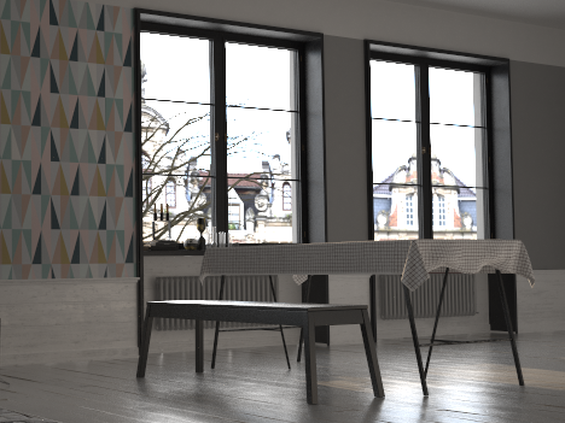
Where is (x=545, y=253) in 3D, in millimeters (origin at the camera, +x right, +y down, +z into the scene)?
(2539, 412, 10703)

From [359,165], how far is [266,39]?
53.1 inches

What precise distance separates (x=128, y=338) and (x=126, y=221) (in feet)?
2.84

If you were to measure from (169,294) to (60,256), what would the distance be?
1.10 m

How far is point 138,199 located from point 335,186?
1.94 meters

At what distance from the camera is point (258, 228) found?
47107mm

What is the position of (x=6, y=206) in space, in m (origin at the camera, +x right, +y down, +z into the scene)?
(-1.91, -0.03, 7.28)

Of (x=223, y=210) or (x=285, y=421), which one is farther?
(x=223, y=210)

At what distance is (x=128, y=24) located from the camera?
796 cm

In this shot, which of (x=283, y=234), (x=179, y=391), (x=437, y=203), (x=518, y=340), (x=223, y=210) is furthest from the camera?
(x=437, y=203)

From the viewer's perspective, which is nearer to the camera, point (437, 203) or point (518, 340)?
point (518, 340)

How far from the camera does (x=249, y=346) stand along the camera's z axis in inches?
346

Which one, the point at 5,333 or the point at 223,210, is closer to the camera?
the point at 5,333

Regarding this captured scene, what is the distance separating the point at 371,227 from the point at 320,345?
112cm

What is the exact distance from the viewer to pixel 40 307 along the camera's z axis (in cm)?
739

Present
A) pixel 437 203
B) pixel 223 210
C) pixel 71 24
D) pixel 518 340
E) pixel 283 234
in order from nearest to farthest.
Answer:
pixel 71 24, pixel 223 210, pixel 518 340, pixel 283 234, pixel 437 203

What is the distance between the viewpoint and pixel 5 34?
7.34 meters

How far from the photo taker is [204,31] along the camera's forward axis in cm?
862

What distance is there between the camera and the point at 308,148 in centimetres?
916

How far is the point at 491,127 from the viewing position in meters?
10.6

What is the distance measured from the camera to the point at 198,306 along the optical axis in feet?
19.5

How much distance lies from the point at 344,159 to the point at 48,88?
279cm

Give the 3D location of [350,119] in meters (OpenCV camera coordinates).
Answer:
(0.58, -0.79, 9.26)
